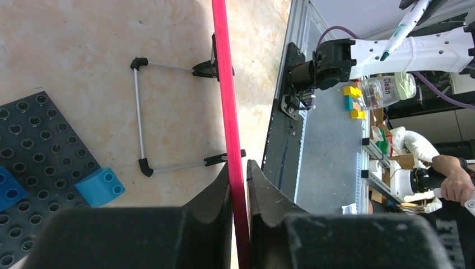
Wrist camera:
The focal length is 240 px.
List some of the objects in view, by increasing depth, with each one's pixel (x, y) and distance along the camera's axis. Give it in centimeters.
- blue toy block: [102, 186], 24.4 cm
- blue toy block: [348, 100], 83.3 cm
- yellow toy block: [355, 114], 85.3 cm
- cardboard box: [376, 196], 100.4 cm
- cardboard box: [386, 175], 101.7 cm
- white plastic bag: [377, 134], 161.6 cm
- white plastic bag: [416, 143], 268.1 cm
- white plastic bag: [398, 133], 293.6 cm

